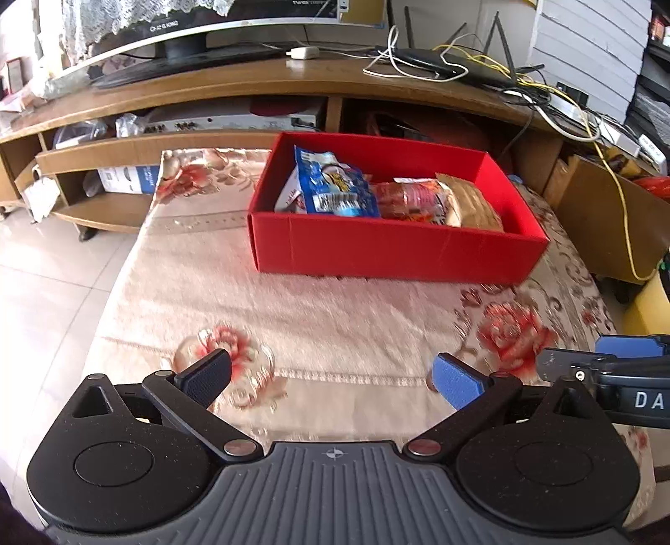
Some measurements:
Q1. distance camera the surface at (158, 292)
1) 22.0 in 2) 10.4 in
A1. 2)

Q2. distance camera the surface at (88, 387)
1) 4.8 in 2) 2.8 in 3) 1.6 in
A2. 2)

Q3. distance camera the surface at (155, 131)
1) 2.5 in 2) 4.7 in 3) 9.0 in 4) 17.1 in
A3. 4)

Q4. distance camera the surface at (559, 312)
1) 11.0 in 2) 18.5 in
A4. 1)

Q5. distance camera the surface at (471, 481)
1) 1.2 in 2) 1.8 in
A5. 2)

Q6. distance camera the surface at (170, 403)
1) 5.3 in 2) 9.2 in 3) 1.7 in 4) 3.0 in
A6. 4)

